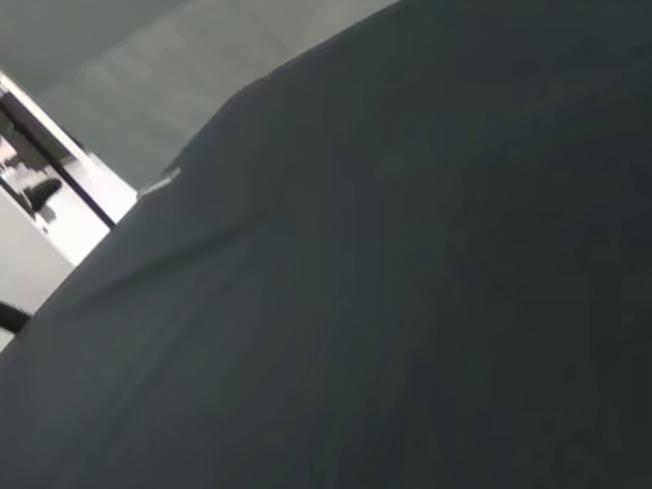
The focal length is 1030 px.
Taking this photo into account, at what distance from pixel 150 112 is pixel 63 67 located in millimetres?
241

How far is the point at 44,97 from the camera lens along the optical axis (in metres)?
2.899

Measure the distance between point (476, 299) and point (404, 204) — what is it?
5.02 inches

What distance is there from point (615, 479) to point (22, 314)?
25.47 inches

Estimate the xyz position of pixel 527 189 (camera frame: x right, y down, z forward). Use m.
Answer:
(0.084, -0.023, 0.427)

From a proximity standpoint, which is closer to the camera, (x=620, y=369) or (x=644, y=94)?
(x=620, y=369)

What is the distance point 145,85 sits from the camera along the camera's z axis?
105.17 inches

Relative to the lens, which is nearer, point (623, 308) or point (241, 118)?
point (623, 308)

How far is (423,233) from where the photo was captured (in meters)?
0.459

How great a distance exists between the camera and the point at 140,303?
25.60 inches

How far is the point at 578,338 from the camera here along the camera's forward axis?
31.8 centimetres

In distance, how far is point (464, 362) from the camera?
13.78 inches

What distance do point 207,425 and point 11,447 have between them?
0.189 m

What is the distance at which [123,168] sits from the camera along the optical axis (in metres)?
3.042

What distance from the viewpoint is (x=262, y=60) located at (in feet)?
7.862

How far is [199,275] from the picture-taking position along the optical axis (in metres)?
0.617

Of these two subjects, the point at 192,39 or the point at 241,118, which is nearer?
the point at 241,118

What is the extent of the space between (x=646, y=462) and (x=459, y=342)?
0.114 meters

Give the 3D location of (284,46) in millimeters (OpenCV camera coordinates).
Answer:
(-90, -438, 2327)

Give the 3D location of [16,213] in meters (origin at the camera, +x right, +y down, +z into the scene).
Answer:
(-0.819, -0.082, 2.853)

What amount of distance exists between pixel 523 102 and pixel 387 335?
16.8 centimetres

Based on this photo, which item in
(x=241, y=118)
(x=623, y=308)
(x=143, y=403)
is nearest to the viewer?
(x=623, y=308)

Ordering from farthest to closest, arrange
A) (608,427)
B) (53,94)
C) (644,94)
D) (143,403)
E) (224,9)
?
1. (53,94)
2. (224,9)
3. (143,403)
4. (644,94)
5. (608,427)
